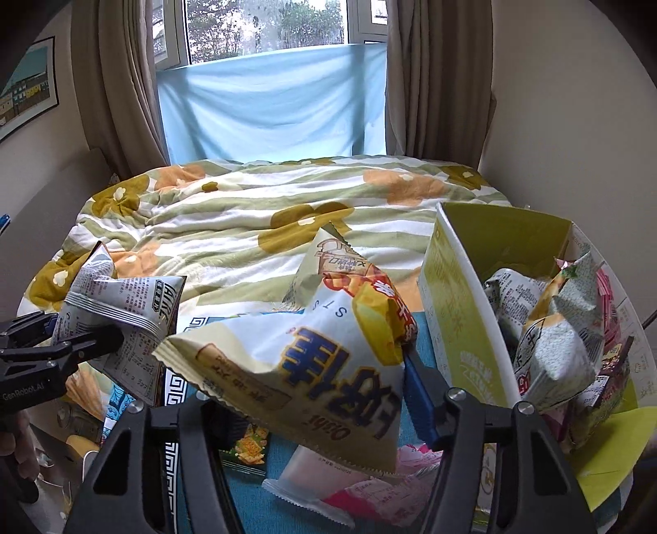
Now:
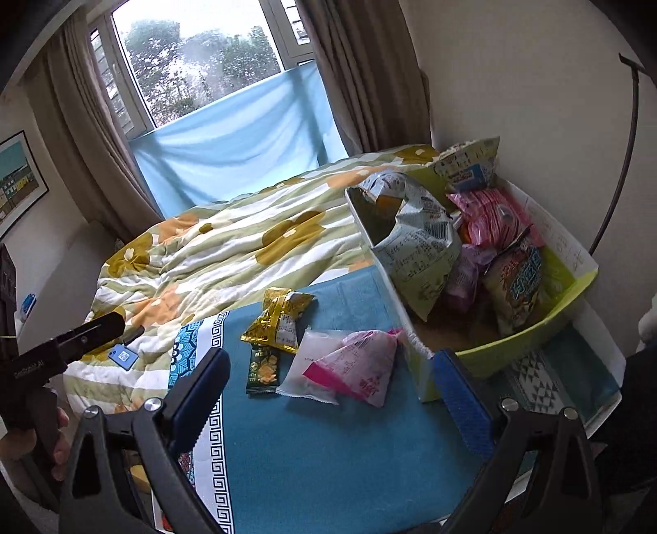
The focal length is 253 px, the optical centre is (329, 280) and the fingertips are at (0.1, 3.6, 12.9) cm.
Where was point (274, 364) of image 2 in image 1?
[263, 438]
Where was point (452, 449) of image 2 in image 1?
out of view
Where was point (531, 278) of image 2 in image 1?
[613, 405]
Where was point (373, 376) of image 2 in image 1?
[415, 504]
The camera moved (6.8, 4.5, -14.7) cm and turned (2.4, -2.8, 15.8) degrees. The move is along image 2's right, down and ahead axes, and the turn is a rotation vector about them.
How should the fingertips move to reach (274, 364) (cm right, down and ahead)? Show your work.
Same point in image 1: (263, 438)
Lens distortion: too large to triangulate
Depth by eye ≈ 33.6 cm
Right of the camera ≈ -7.8 cm
Down from the camera ≈ 11.9 cm
From the fingertips = (right, down, depth) − fingertips = (-7.8, 11.9, 33.6) − (0.1, 3.6, 12.9) = (-7.9, 8.3, 20.7) cm
If I closed now, would that point be between the fingertips? no
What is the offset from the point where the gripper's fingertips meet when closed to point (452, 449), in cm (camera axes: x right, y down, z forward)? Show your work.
Same point in image 1: out of view, so can't triangulate
Depth by eye ≈ 20.1 cm
Right of the camera ≈ 13.1 cm
Down from the camera ≈ 18.0 cm
From the fingertips = (right, down, depth) − fingertips = (13.1, 18.0, 20.1) − (0.1, 3.6, 12.9) = (13.0, 14.4, 7.2) cm
If I closed now, would that point be between the fingertips? no
